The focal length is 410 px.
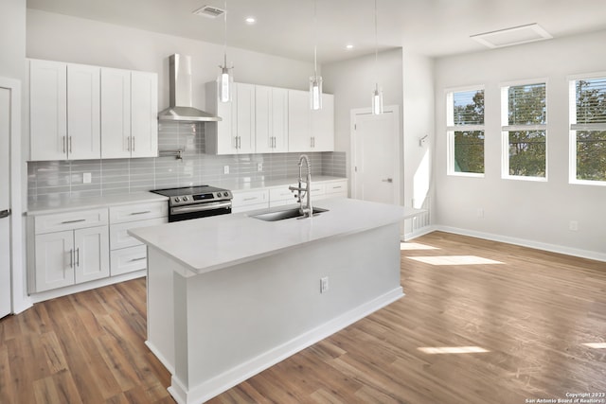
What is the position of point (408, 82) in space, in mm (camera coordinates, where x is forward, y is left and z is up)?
(5797, -1498, 1693)

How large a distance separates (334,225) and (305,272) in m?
0.39

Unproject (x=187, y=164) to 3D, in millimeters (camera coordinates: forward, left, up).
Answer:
(5234, 1474, 485)

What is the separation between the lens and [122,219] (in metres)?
4.12

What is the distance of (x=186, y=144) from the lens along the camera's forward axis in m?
5.20

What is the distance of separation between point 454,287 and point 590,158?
2677mm

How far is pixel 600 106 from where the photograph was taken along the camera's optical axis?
4.95m

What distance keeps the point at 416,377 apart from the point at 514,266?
2.91m

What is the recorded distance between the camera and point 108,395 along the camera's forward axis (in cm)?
233

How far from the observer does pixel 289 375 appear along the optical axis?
8.43 feet

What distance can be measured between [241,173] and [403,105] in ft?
8.14

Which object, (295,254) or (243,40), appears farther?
(243,40)

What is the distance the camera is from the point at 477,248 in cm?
559

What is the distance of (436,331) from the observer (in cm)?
314

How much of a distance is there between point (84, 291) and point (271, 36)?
3.54m

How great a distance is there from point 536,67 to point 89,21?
544 centimetres

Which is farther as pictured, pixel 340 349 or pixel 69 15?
pixel 69 15

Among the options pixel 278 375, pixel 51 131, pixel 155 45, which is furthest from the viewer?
pixel 155 45

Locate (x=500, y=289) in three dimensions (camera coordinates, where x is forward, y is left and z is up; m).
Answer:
(4.04, -1.95, -0.87)

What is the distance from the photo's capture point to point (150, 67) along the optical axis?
4797 millimetres

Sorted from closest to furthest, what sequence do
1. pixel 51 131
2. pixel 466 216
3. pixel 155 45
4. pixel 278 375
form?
pixel 278 375 < pixel 51 131 < pixel 155 45 < pixel 466 216

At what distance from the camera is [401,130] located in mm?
5824
